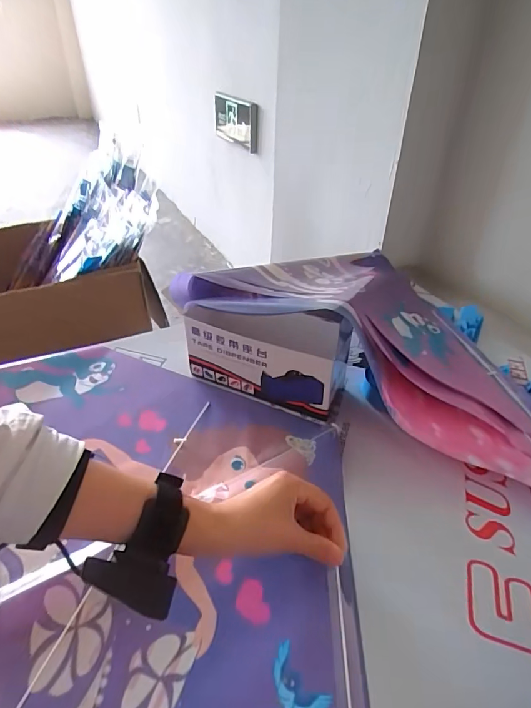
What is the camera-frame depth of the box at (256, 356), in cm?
56.7
